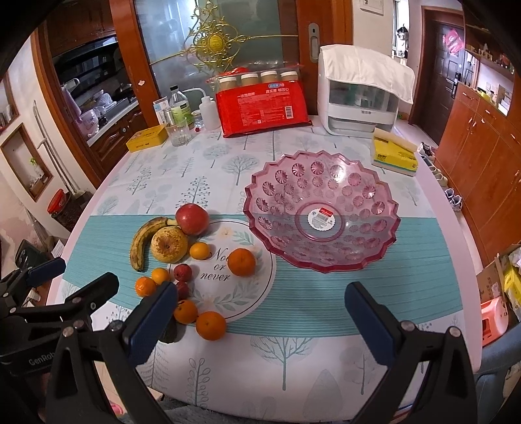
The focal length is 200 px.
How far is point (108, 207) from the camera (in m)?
0.484
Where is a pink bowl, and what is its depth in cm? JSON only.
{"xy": [324, 212], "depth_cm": 38.4}
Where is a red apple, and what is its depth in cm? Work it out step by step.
Pixel: (192, 218)
Endpoints: (183, 204), (202, 233)
Size in the image = √((202 − 183)² + (233 − 204)²) = 35 px
Actual size ≈ 6.4 cm
Distance = focal length × actual size ÷ size in the image = 200 × 6.4 ÷ 35 = 36.6 cm
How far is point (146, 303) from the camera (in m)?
0.084
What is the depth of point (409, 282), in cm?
27.7
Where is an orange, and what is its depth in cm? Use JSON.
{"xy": [210, 324], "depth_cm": 25.1}
